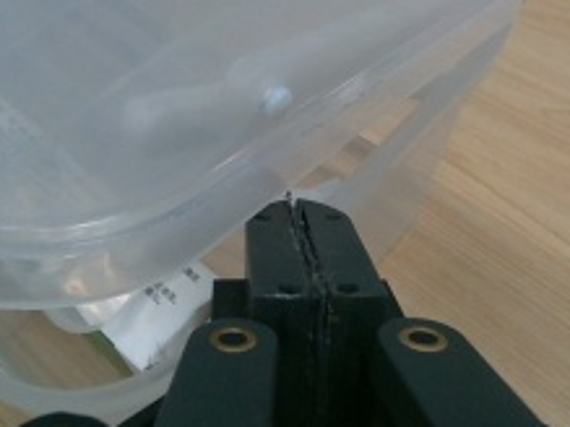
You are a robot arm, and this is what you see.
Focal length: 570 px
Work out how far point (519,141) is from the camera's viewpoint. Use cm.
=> approximately 27.9 centimetres
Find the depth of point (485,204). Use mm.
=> approximately 258 millimetres
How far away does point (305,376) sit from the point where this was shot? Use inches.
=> approximately 3.3 inches
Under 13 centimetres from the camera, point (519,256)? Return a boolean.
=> false
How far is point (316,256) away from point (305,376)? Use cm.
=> approximately 2.1 centimetres
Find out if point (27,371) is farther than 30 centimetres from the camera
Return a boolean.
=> false
